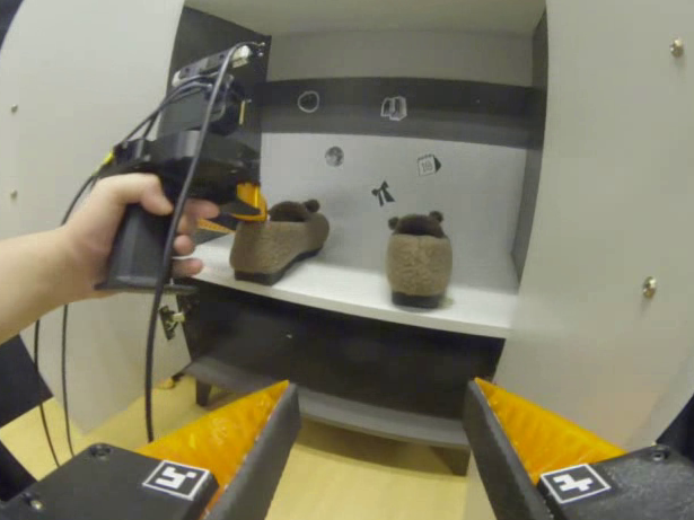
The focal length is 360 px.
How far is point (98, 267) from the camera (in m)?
0.185
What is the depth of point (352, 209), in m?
0.658
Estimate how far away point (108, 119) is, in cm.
30.7
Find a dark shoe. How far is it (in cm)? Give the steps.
Location: (418, 254)
Edges: (387, 259), (451, 259)
Size in the image = 451 - 387 = 64 px
True size: about 6.9 cm
Depth = focal length * true size / size in the image = 360 * 6.9 / 64 = 38.8 cm
